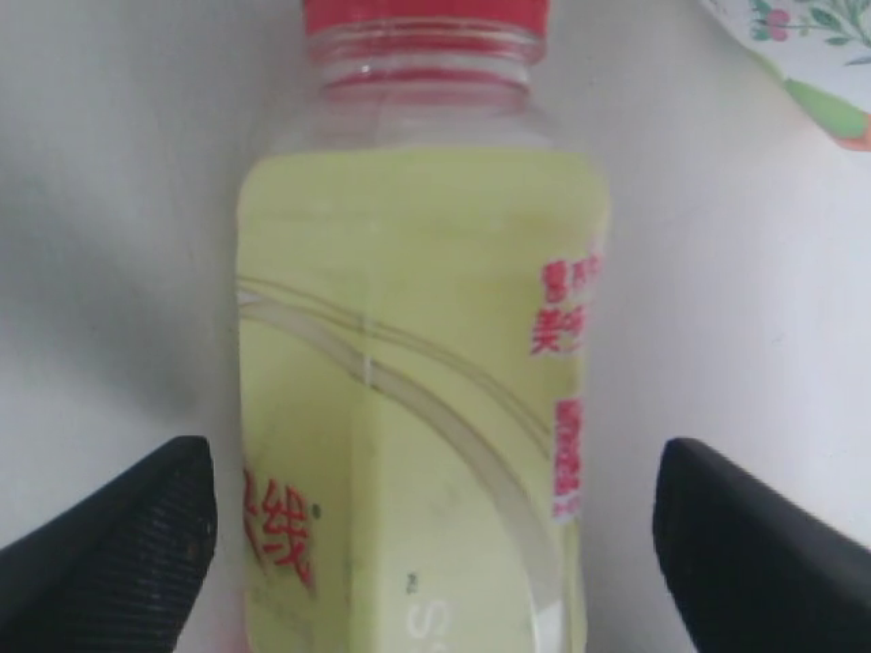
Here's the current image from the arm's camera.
[request] By how much, and which way, is the bottle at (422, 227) off to the side of the gripper in cm? Positive means right.
[reply] -0.3
[request] vertical offset of the bottle from the tool axis in the gripper's own frame in cm? Use signs: + is down.
[reply] -5.1
